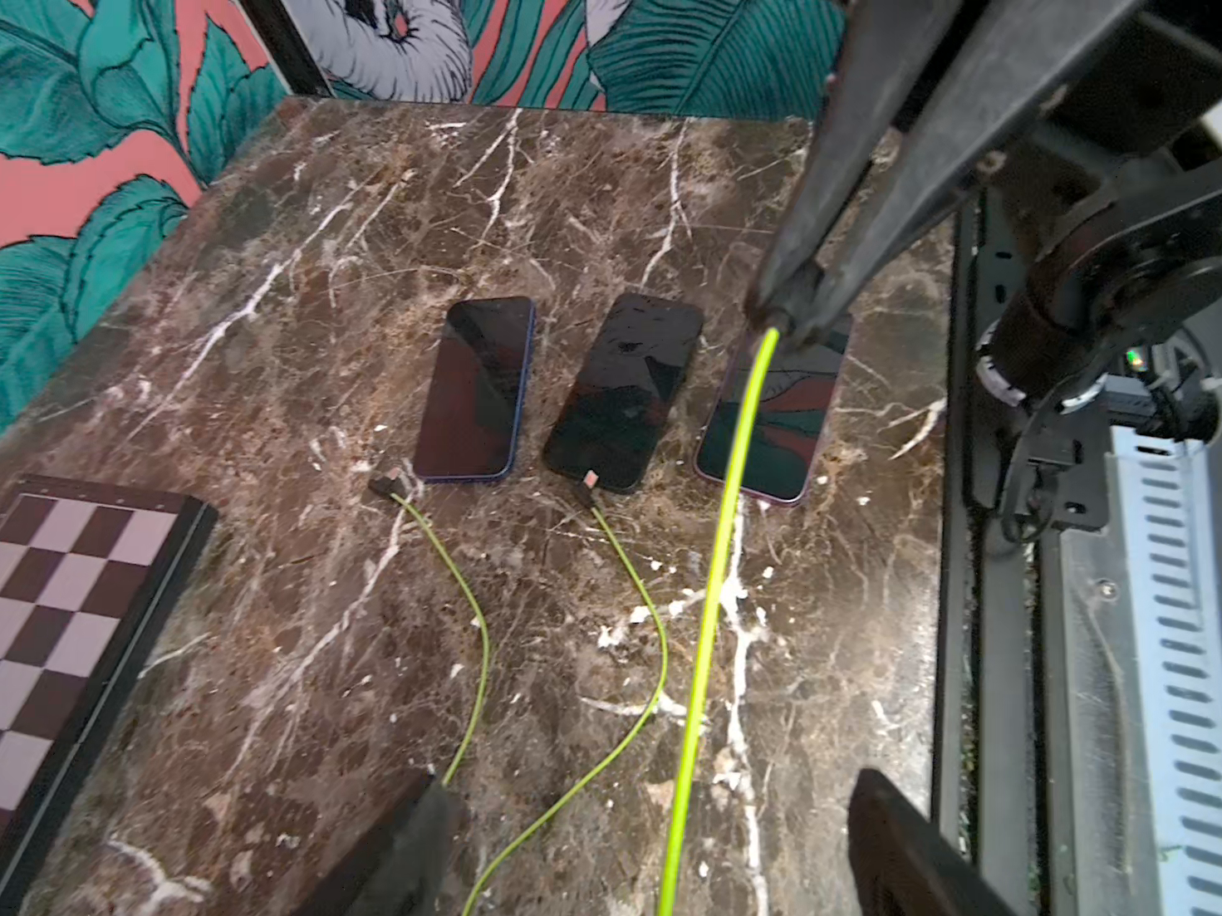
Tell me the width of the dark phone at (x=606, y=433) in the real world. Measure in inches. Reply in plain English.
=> To grasp the dark phone at (x=606, y=433), the gripper must open about 2.8 in.
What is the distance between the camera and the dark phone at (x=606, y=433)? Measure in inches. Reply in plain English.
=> The dark phone at (x=606, y=433) sits 14.8 in from the camera.
